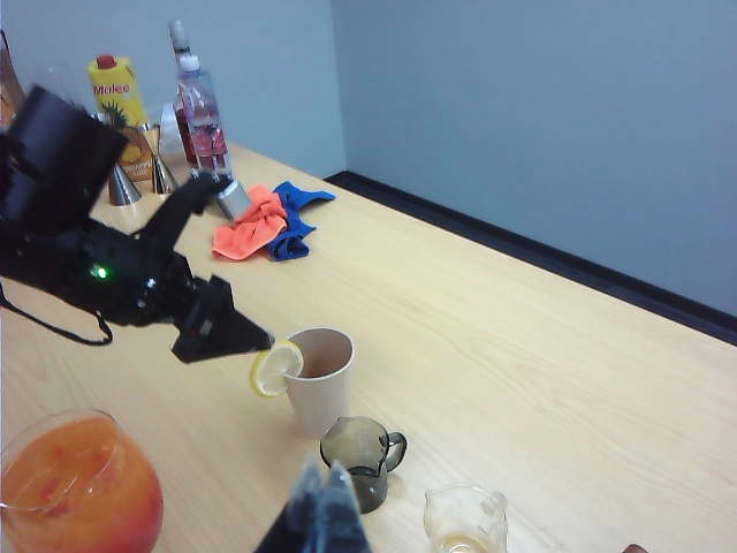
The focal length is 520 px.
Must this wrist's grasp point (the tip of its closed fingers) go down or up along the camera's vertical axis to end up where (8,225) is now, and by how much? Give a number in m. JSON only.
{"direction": "up", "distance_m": 0.066}

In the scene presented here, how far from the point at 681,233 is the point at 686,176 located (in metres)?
0.190

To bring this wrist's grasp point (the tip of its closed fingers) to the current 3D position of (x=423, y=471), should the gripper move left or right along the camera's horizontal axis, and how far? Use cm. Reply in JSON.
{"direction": "right", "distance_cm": 5.4}

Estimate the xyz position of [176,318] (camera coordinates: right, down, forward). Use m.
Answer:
(-0.134, 0.030, 0.356)

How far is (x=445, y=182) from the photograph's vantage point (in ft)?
7.810

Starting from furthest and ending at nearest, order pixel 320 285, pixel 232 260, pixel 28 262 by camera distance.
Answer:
pixel 232 260 → pixel 320 285 → pixel 28 262

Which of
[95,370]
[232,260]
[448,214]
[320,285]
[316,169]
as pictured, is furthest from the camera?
[316,169]

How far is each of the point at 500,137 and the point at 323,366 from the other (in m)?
1.698

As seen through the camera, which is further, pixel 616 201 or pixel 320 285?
pixel 616 201

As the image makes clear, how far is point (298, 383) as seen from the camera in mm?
483

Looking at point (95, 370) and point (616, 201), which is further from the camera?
point (616, 201)

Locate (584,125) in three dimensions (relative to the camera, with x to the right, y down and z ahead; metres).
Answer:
(0.692, -0.495, 1.740)

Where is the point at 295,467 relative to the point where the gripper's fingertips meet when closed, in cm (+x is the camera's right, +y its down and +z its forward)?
(-6.7, 14.6, 40.5)

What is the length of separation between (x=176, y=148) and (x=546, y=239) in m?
1.445

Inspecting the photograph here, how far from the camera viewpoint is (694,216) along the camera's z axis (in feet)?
5.277

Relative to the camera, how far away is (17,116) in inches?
11.94

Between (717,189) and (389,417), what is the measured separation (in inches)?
56.75

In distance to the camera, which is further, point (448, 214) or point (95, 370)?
point (448, 214)

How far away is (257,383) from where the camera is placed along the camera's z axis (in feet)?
1.498

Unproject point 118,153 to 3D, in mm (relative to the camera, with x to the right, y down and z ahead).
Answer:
(-165, -78, 338)

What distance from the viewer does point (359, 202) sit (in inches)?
37.90

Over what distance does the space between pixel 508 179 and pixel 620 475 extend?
1.741m

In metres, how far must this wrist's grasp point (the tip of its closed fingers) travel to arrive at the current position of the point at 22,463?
0.272

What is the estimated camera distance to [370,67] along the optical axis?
239.7 centimetres

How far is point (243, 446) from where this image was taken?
0.523 m

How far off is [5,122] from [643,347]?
999 millimetres

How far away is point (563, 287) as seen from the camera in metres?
0.713
